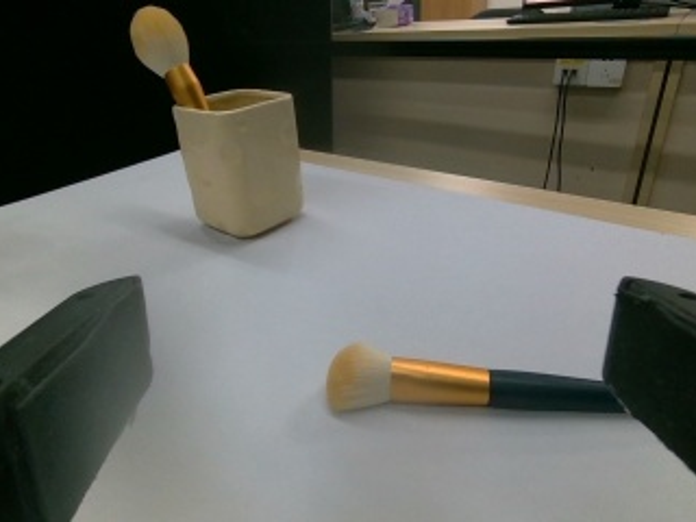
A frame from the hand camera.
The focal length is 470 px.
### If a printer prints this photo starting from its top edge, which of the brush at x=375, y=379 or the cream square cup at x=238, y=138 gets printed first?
The cream square cup.

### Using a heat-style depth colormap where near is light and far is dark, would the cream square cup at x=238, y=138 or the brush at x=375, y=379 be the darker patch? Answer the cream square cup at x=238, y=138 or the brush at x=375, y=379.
The cream square cup.

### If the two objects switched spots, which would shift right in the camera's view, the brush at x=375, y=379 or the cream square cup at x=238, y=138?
The cream square cup.

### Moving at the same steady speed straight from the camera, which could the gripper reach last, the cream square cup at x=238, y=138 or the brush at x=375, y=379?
The cream square cup.

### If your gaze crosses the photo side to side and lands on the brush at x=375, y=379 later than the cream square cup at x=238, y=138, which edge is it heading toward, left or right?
Right.

